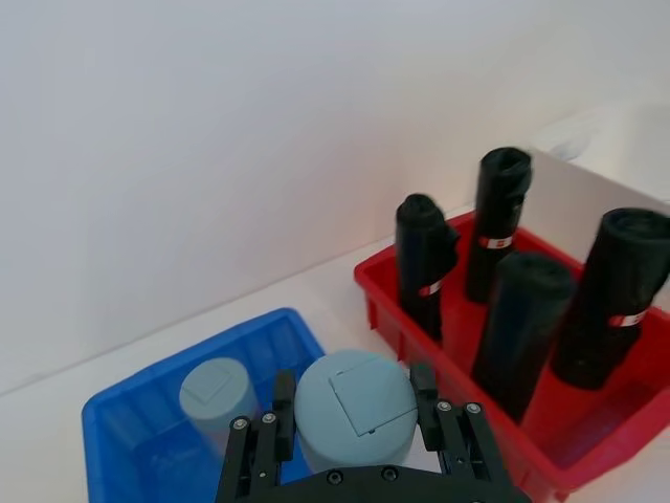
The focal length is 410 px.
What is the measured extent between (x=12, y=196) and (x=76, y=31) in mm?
134

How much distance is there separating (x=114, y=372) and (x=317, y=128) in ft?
1.053

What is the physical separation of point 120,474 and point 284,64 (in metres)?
0.348

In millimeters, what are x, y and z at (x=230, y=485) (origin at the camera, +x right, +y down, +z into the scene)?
(-37, 83, 142)

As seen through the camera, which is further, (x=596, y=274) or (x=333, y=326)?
(x=333, y=326)

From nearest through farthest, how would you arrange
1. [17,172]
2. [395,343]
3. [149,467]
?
[17,172] < [149,467] < [395,343]

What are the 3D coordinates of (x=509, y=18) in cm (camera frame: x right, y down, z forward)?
(19.1, -25.2, 45.4)

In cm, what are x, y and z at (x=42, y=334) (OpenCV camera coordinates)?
(-27.9, 8.5, 38.6)

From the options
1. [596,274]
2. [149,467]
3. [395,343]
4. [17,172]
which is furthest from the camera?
[395,343]

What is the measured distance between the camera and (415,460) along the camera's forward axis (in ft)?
1.064

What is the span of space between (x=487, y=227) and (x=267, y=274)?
0.251 metres

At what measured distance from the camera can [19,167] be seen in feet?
1.006

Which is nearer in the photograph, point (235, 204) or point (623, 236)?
point (623, 236)

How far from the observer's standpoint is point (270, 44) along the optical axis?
1.146 feet

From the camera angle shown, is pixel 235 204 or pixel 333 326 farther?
pixel 333 326

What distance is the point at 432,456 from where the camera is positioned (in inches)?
12.81

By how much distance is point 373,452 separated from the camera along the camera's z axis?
0.159m

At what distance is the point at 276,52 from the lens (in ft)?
1.166

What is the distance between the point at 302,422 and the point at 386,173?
36.8 centimetres

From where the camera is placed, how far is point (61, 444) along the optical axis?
14.07 inches

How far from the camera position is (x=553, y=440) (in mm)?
323

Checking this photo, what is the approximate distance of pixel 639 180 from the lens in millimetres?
544

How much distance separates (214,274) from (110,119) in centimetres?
18.6
